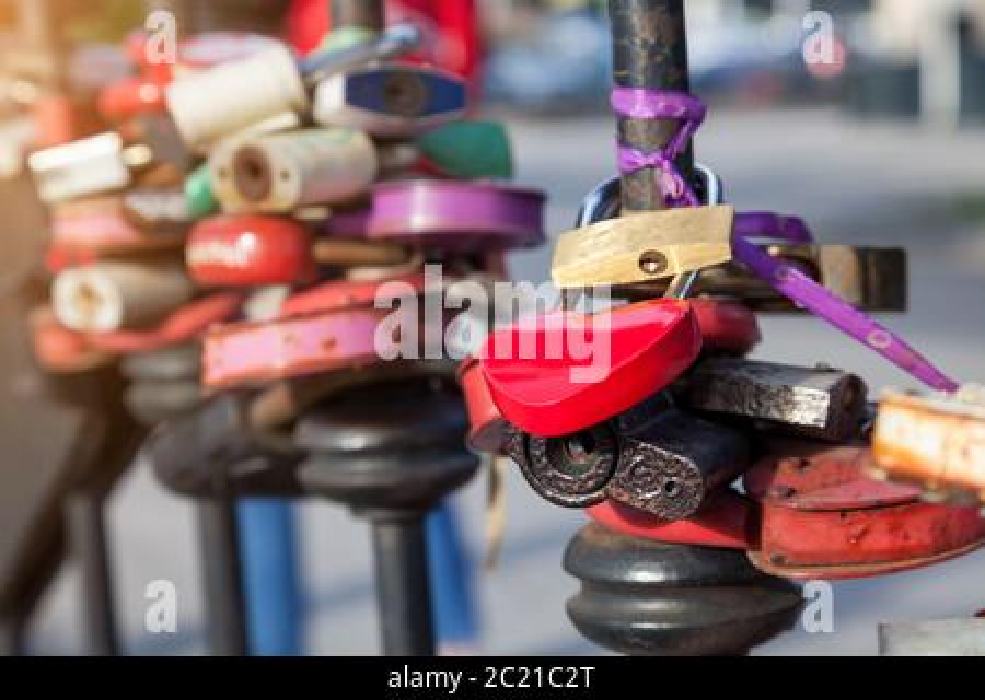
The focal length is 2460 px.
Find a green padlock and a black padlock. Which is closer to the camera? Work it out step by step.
Green padlock: at (469, 149), depth ≈ 94.4 cm
Black padlock: at (635, 460), depth ≈ 70.9 cm
Depths: 70.9 < 94.4
Closer to the camera: black padlock
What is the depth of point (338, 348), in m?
0.886
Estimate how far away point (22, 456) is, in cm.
127.2
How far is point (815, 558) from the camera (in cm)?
73.2
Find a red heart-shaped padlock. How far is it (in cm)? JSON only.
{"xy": [587, 364], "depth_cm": 69.0}
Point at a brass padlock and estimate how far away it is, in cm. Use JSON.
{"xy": [644, 248], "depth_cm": 71.8}
